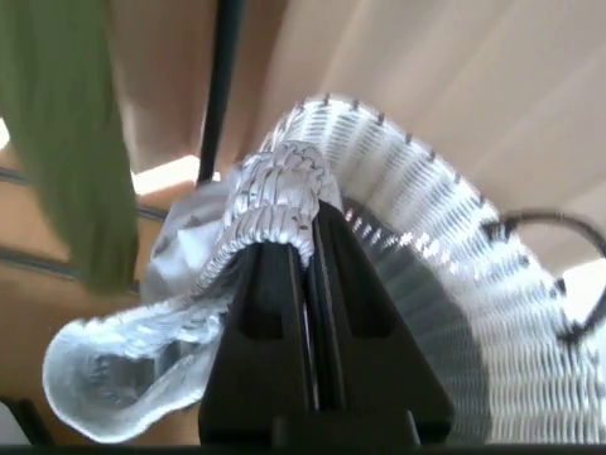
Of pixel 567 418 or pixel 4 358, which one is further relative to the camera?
pixel 4 358

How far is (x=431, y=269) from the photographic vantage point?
1.966 feet

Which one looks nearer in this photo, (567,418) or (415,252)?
(567,418)

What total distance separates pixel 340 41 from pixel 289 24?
69mm

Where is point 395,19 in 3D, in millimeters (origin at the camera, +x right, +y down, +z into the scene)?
(111, -251, 500)

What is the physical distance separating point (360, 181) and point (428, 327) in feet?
0.819

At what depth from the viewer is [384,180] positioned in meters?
0.555

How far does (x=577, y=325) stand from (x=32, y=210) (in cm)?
84.4

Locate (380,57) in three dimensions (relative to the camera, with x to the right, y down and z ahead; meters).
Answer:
(0.103, -0.226, 0.551)

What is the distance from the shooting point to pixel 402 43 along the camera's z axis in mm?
532

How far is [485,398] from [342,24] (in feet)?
1.663

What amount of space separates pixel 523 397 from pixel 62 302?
27.60 inches

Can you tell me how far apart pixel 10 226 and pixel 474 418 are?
2.648ft

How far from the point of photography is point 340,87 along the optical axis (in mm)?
600

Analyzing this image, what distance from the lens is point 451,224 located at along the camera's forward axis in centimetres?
53.0

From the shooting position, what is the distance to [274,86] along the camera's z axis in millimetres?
602

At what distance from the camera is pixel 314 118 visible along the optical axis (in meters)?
0.512

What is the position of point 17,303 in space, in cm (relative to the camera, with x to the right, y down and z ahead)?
(-48.6, 13.0, 65.0)

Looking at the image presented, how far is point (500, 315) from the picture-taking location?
1.713ft

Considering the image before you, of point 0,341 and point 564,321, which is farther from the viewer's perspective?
point 0,341

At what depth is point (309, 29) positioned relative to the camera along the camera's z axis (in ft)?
1.677
